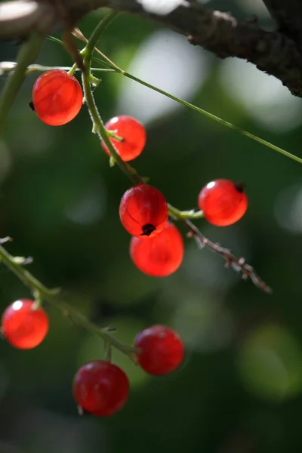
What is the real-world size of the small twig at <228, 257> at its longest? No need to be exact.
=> 2 cm.
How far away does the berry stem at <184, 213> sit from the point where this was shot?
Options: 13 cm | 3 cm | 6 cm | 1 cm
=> 13 cm
